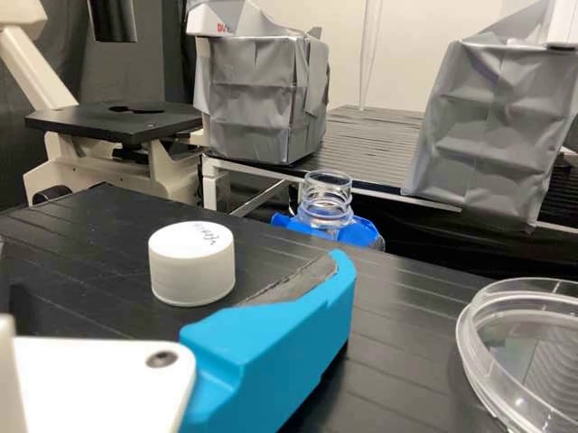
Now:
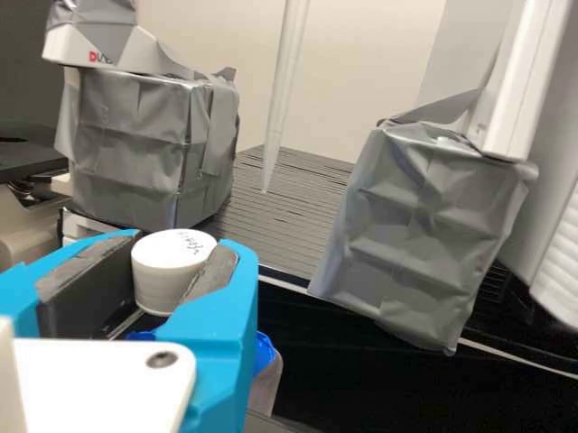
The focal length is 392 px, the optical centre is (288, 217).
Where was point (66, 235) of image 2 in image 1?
[205, 176]
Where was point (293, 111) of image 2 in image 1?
[371, 70]
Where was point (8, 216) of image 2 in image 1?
[163, 165]
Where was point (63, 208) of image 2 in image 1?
[202, 154]
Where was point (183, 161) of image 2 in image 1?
[292, 101]
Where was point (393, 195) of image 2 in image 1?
[471, 95]
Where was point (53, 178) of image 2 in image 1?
[191, 133]
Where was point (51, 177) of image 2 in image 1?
[189, 133]
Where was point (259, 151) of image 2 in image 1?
[344, 110]
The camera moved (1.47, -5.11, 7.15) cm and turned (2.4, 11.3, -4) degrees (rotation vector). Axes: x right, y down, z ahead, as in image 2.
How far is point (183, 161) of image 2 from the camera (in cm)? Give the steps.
Match in image 1: (292, 101)
Lens distortion: small
With the camera's turn undone = (292, 101) rotated by (-2.4, -11.3, 4) degrees = (222, 115)
Shift in y = 115 − 161 = -46 px
Pixels from centre = 115 − 217 = -102 px
Depth = (focal length × move down − pixels from centre × move ahead) ÷ shift = (392 × (-5.11) − (-102) × 7.15) ÷ (-46) = (-2003.12 − (-729.3)) ÷ (-46) = -1273.82 ÷ (-46) = 27.7 cm
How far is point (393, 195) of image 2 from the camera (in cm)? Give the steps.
Match in image 1: (471, 95)
Lens distortion: small
With the camera's turn undone = (471, 95) rotated by (-2.4, -11.3, 4) degrees = (389, 130)
Shift in y = 130 − 195 = -65 px
Pixels from centre = 130 − 217 = -87 px
Depth = (focal length × move down − pixels from centre × move ahead) ÷ shift = (392 × (-5.11) − (-87) × 7.15) ÷ (-65) = (-2003.12 − (-622.05)) ÷ (-65) = -1381.07 ÷ (-65) = 21.2 cm
